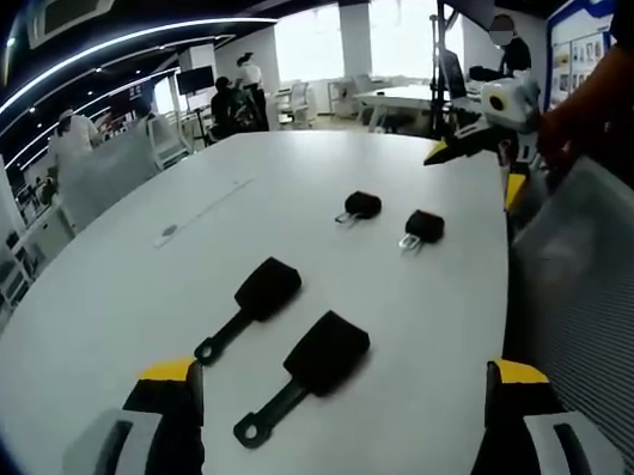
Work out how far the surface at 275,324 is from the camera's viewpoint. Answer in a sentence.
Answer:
Measured from the camera, the surface at 275,324 is 10.5 inches away.
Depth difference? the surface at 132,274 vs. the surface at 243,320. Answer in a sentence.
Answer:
The distance from the camera to the surface at 132,274 minus the distance to the surface at 243,320 comes out to 3.6 inches.
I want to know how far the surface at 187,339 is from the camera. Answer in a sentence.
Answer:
The surface at 187,339 has a depth from the camera of 10.2 inches.
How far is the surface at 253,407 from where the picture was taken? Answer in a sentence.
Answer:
From the lens, the surface at 253,407 is about 7.6 inches away.
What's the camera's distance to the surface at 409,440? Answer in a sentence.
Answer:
Measured from the camera, the surface at 409,440 is 5.9 inches away.
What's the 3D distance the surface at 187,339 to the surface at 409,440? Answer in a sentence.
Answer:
Measured in 3D, the distance from the surface at 187,339 to the surface at 409,440 is 10.2 inches.
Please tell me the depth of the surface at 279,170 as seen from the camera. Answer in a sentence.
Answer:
The surface at 279,170 is at a depth of 23.6 inches.
